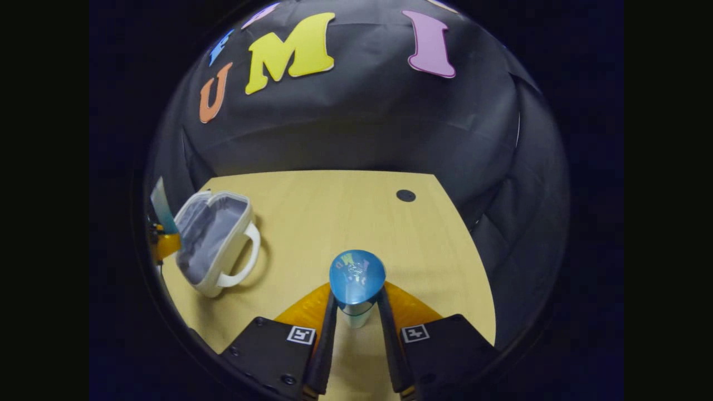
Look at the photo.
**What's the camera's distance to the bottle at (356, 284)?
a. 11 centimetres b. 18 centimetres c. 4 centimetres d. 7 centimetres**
a

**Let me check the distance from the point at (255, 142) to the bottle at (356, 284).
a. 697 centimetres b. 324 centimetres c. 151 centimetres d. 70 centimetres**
d

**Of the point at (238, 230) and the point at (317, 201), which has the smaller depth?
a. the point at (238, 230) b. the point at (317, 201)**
a

